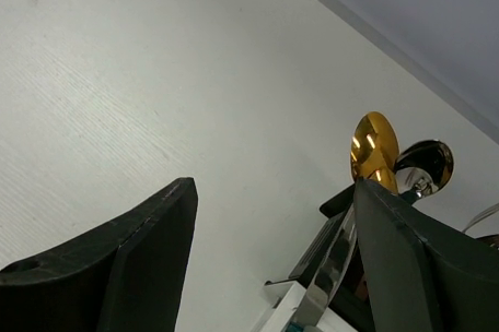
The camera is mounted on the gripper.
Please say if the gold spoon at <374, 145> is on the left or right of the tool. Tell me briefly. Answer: Right.
